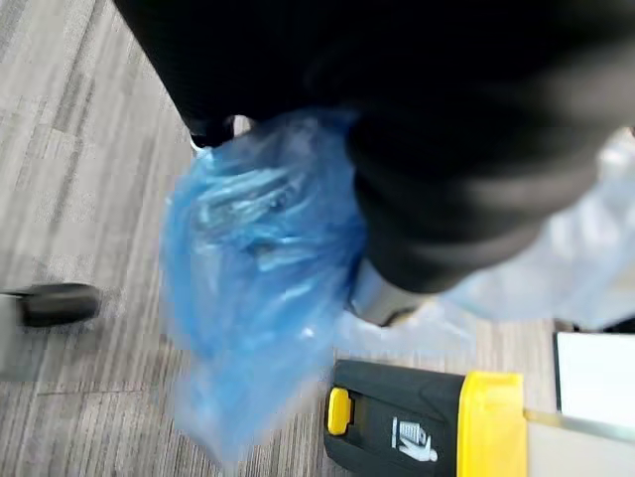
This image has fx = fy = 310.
Give the depth of point (x=212, y=335) relative to the camera. Report lengths in centimeters. Round it. Return JSON. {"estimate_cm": 12}
So is point (x=79, y=268) further from the camera than 30 centimeters, would you say? Return JSON. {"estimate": true}
How far from the camera would you say point (x=55, y=342) is? Report lengths in centimeters. Round it. Return JSON. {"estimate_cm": 50}
So how much further back is point (x=155, y=164) than point (x=84, y=302), then? Report lengths in centimeters. Round it. Return JSON. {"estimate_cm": 10}
How far is point (x=266, y=142) from where the picture was taken? Report lengths in centimeters. Round it. Return JSON. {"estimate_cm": 10}
Need depth of point (x=402, y=440) from the camera. Report lengths in centimeters. Round it. Return JSON. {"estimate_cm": 70}
distance from point (x=55, y=342) to point (x=79, y=268)? Report lengths in centimeters. Round it. Return JSON. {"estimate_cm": 12}
